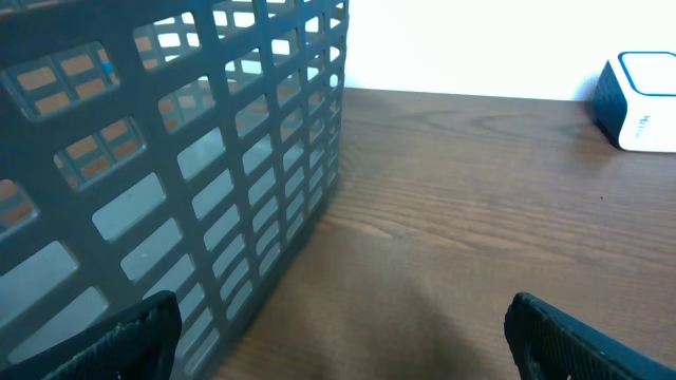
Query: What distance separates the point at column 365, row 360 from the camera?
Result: ~236 millimeters
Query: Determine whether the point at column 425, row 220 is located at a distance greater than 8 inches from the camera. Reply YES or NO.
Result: YES
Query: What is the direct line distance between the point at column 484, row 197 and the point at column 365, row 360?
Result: ~215 millimeters
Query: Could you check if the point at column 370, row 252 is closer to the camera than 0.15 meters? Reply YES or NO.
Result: NO
